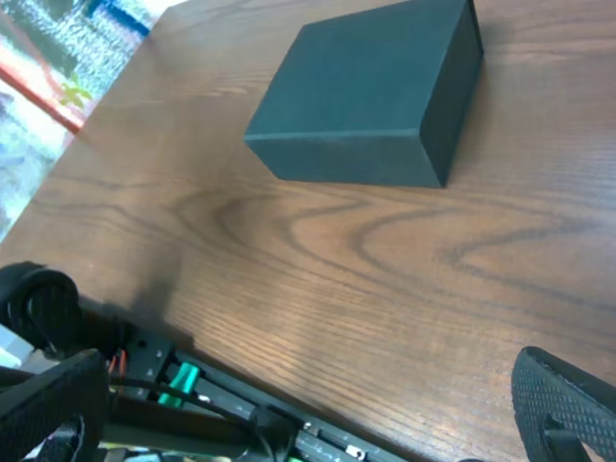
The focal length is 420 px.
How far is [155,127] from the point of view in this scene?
0.76 metres

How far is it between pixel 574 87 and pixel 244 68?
1.638 feet

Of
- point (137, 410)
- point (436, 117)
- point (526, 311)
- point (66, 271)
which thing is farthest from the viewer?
point (66, 271)

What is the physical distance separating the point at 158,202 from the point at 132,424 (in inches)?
17.70

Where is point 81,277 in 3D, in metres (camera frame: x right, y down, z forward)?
(-0.350, 0.072, 0.638)

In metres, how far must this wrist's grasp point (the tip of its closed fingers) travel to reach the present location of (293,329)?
0.32

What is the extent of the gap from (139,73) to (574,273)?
94.0 cm

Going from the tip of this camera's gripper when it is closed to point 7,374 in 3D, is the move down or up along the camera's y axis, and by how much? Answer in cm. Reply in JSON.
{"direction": "down", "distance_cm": 4.0}

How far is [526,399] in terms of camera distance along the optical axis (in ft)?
0.29

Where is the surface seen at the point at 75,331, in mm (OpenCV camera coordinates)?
(-238, 103, 421)

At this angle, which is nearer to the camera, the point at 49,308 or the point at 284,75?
the point at 49,308

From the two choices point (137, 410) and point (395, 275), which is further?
point (395, 275)

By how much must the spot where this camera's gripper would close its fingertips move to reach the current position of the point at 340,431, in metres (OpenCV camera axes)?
(0.026, 0.119, 0.224)

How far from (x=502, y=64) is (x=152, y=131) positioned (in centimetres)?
58.9

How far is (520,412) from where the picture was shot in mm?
91

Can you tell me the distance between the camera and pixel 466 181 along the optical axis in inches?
15.29

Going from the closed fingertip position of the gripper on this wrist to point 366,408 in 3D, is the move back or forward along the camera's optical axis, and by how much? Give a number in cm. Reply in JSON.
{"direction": "forward", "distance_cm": 23.9}

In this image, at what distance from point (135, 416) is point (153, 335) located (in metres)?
0.23

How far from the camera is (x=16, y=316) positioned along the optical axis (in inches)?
14.53

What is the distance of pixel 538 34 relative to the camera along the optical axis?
43.1cm

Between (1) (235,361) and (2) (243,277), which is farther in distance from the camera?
(2) (243,277)

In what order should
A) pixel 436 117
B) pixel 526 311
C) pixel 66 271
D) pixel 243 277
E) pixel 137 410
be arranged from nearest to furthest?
pixel 137 410, pixel 526 311, pixel 436 117, pixel 243 277, pixel 66 271

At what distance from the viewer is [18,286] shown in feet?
1.21

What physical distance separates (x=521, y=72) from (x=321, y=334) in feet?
1.07

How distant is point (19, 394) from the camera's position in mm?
73

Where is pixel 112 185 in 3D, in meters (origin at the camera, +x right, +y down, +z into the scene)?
(-0.348, -0.081, 0.736)

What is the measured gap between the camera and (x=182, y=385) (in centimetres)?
40.8
